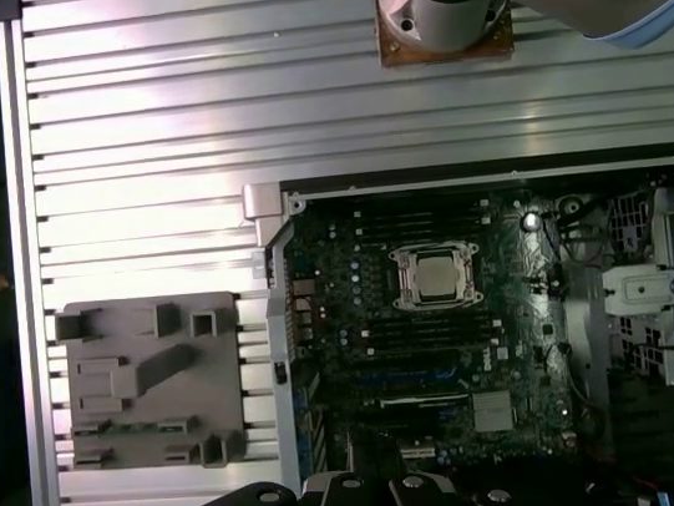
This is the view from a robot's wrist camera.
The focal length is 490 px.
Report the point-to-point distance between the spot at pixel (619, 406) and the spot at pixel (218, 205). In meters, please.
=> 0.501 meters.
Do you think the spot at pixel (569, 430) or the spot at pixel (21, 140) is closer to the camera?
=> The spot at pixel (569, 430).
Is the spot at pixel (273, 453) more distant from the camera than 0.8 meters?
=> No.
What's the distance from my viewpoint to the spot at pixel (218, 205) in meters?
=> 0.601 meters.
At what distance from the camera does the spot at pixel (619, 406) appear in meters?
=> 0.506 meters.
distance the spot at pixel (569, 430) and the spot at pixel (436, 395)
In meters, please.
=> 0.152 meters.
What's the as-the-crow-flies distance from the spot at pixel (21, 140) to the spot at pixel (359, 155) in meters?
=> 0.427 meters.
